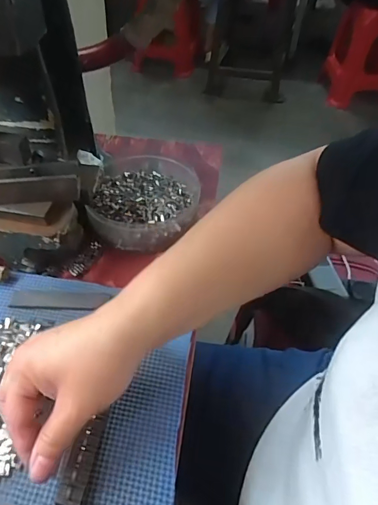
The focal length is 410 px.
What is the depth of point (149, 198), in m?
0.478
